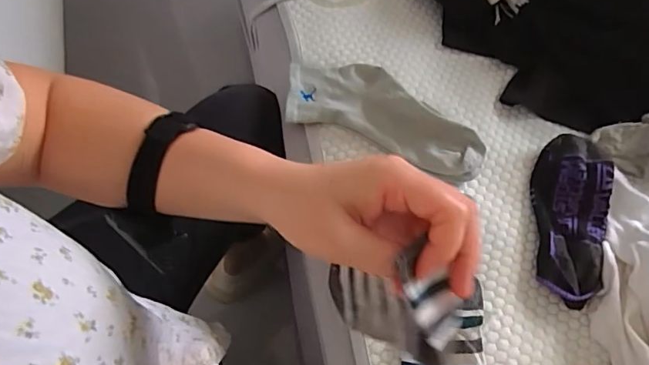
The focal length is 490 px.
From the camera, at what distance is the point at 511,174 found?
52.8 cm

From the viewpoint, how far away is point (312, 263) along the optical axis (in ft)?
1.627

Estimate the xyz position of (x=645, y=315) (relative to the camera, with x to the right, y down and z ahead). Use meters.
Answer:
(0.284, 0.118, 0.421)

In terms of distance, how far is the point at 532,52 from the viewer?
0.594 meters

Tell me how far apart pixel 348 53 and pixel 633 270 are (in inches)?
15.15

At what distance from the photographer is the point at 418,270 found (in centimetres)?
26.3

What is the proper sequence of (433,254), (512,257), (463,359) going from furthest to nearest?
1. (512,257)
2. (463,359)
3. (433,254)

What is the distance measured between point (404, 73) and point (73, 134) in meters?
0.366

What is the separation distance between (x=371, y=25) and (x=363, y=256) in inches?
16.71

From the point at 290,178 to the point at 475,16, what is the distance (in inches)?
17.48

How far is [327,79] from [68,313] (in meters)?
0.380

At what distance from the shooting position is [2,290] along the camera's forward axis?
0.232 metres

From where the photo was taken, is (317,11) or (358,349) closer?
(358,349)

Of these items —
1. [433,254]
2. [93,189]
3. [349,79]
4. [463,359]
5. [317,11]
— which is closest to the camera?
[433,254]

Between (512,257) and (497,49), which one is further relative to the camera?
(497,49)

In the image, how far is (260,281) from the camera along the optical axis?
0.913m

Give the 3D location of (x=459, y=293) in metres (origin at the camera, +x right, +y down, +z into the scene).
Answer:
(0.076, 0.062, 0.270)

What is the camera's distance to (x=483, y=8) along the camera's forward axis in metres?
0.606

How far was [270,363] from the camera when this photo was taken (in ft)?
4.589

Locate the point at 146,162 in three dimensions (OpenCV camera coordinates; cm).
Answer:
(-12.4, -1.4, 34.8)

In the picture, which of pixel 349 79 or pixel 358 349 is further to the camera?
pixel 349 79

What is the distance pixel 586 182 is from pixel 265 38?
0.435 meters

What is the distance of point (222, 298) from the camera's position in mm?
937
